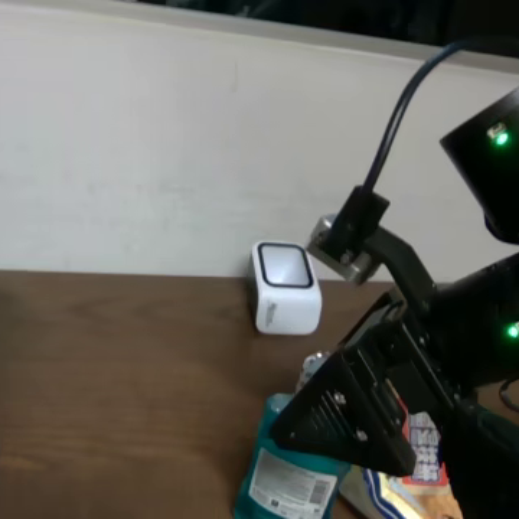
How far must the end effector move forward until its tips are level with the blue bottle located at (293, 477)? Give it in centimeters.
Estimated 16.5 centimeters.
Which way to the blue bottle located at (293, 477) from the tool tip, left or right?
For the blue bottle located at (293, 477), it's right.
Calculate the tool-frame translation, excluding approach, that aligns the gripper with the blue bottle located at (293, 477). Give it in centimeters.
You'd move 5.7 centimeters right and 22.0 centimeters down.
